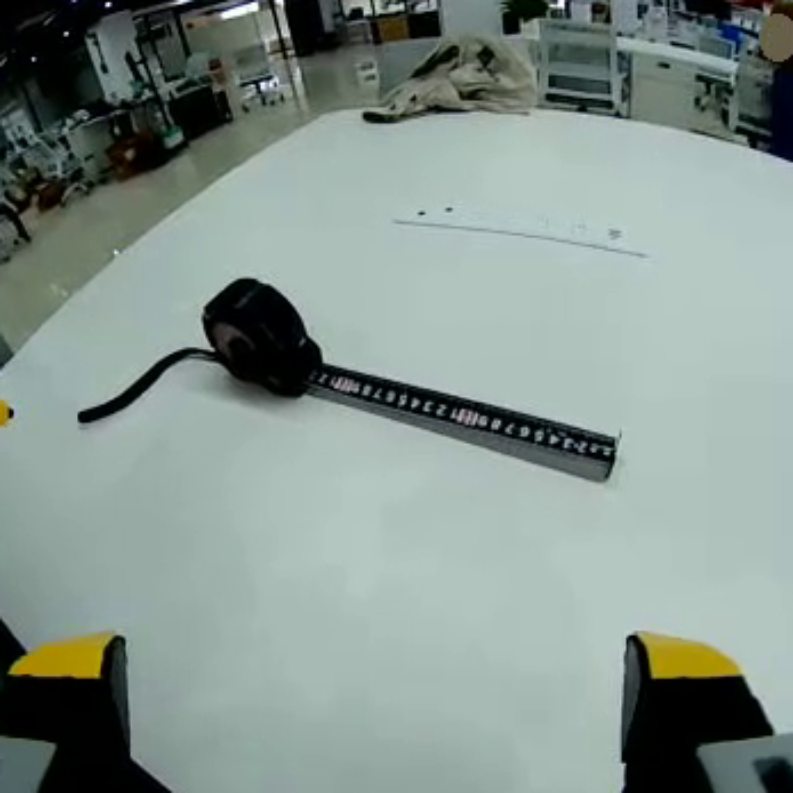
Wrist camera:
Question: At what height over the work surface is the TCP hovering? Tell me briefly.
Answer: The tool tip's height over the work surface is 0.129 m.

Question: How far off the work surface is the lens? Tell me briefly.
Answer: The lens's height over the work surface is 0.263 m.

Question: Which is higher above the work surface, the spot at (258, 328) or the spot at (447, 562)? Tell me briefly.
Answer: Of the spot at (258, 328) and the spot at (447, 562), the spot at (258, 328) is higher.

